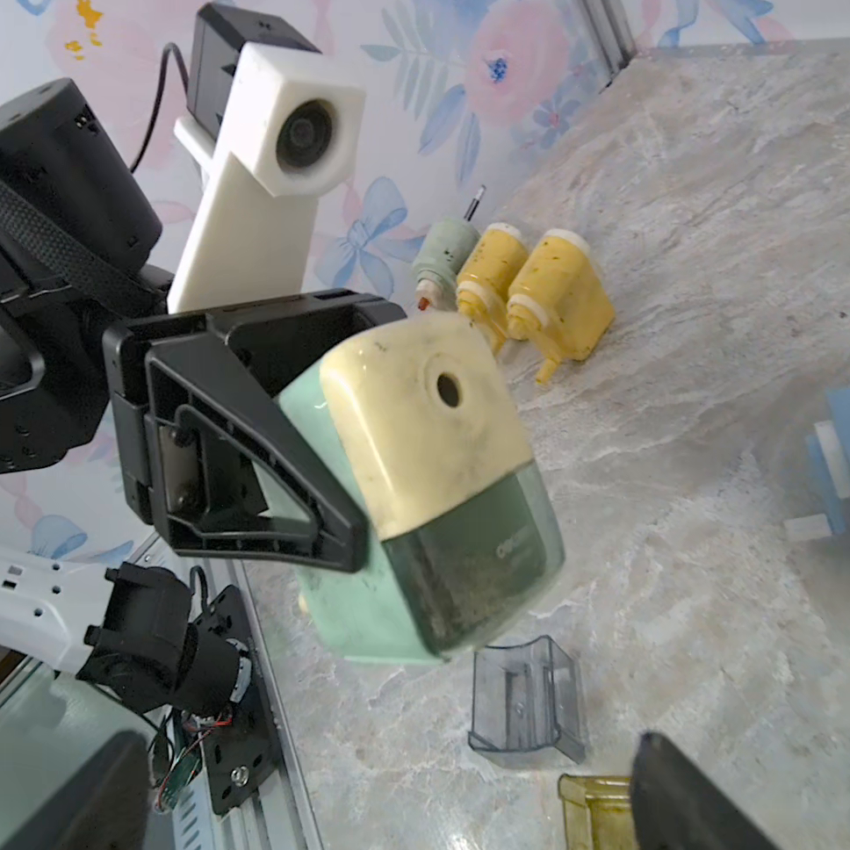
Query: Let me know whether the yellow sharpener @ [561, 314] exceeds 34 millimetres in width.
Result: yes
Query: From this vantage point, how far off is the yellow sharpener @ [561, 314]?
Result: Somewhere near 466 millimetres.
